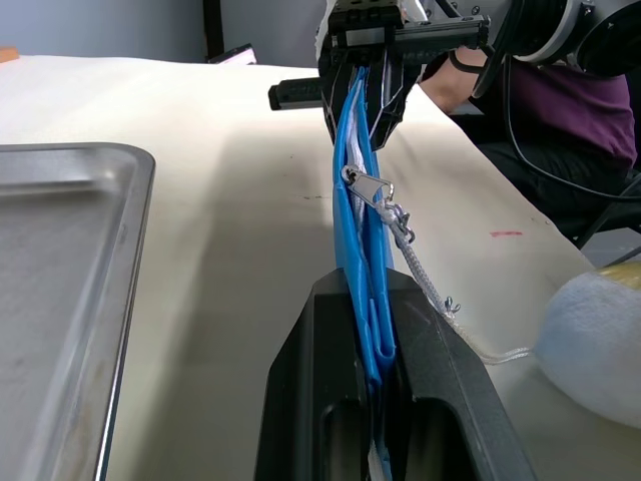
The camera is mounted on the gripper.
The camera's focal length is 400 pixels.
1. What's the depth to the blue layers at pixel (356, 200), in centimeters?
~9.4 cm
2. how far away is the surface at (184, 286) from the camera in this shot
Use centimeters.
~19.6 cm
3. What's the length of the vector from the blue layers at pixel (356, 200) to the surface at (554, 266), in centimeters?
~17.6 cm
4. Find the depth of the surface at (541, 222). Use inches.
~10.2 in
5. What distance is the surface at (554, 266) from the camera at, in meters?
~0.219 m
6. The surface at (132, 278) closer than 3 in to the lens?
nope
